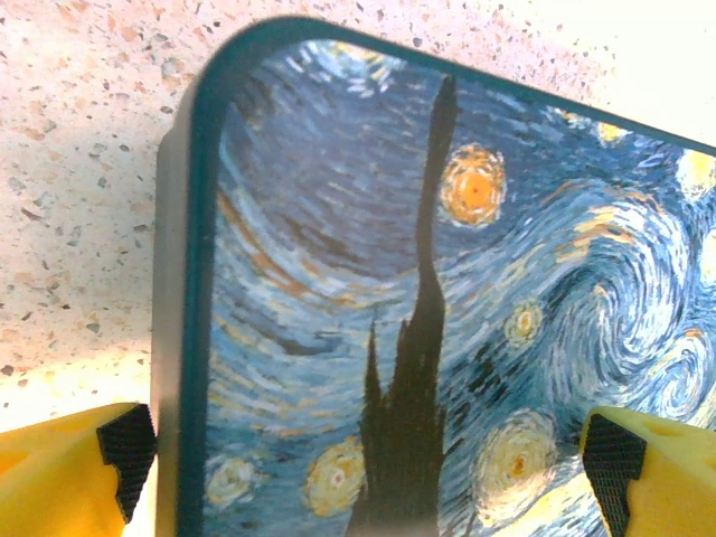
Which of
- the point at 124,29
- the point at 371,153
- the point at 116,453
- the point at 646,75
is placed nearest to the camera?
the point at 371,153

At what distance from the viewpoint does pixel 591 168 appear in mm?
76

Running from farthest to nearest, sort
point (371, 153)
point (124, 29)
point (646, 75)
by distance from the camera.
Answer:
point (646, 75) > point (124, 29) > point (371, 153)

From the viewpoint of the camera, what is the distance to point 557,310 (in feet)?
0.259

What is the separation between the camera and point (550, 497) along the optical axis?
0.298 feet

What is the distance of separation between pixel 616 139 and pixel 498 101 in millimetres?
29

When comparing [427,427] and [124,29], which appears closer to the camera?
[427,427]

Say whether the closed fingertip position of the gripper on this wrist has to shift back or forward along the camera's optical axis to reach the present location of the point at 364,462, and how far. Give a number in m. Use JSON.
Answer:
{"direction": "back", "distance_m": 0.026}

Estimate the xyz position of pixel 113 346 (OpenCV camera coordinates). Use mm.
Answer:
(-64, 21, 113)

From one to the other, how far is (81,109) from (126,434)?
0.075 m

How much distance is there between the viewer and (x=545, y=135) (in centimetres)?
6.9

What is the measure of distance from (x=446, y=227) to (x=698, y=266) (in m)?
0.080

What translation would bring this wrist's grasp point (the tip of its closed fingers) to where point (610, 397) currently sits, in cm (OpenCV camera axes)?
(5.4, -0.6, 0.1)

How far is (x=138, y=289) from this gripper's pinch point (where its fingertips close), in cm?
6.9

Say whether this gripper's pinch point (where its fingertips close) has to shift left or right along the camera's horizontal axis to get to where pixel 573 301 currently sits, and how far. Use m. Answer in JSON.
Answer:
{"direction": "right", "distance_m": 0.039}

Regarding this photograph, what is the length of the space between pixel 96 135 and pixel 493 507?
0.394ft

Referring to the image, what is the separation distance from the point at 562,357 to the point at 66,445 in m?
0.088

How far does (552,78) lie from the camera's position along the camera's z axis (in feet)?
0.577

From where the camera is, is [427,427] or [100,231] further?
[100,231]

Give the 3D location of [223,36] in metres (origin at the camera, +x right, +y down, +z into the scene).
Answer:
(-0.035, -0.061, 0.114)

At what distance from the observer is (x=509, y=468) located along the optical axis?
3.26 inches

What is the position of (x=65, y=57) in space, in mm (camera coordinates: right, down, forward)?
(-67, -48, 98)

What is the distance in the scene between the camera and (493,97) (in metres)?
0.064

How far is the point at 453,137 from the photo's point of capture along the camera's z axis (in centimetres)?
6.2

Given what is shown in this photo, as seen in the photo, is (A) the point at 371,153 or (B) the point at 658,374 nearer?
(A) the point at 371,153

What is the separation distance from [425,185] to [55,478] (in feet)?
0.236

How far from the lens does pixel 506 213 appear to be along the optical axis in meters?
0.068
